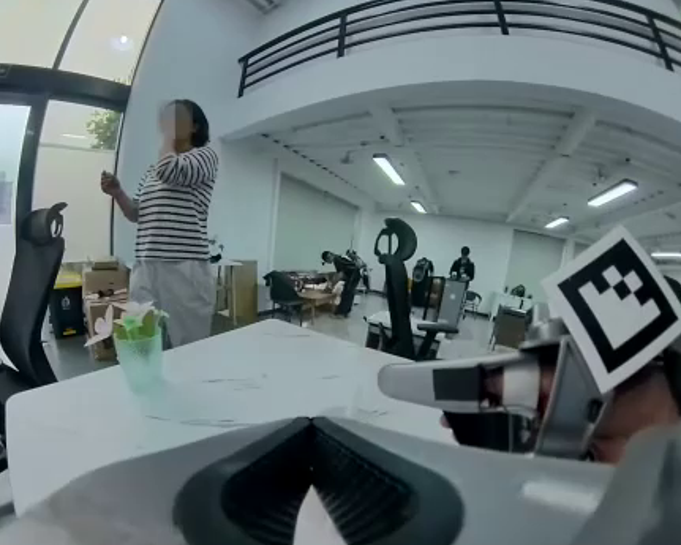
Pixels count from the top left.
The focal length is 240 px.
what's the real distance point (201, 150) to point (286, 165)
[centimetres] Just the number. 313
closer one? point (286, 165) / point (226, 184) point (226, 184)
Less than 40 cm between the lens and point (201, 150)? no
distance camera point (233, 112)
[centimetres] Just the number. 248
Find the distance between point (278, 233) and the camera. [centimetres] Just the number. 386
